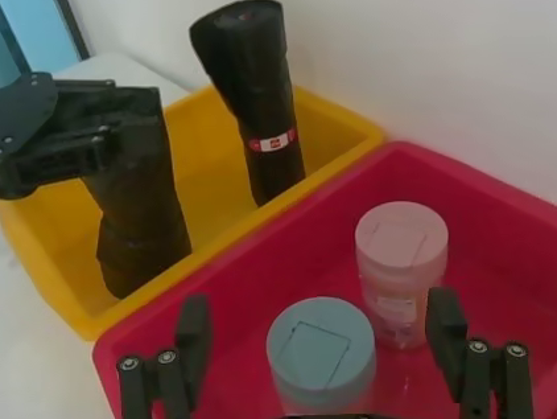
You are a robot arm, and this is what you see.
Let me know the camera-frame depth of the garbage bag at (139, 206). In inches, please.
12.1 inches
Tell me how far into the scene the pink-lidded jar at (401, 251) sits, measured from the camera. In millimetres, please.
271 millimetres
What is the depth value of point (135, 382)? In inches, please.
5.6 inches
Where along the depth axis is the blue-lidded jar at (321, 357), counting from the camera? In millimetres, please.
232 millimetres
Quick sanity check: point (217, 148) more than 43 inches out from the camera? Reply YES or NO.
NO
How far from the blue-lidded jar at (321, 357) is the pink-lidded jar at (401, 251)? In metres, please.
0.074 metres
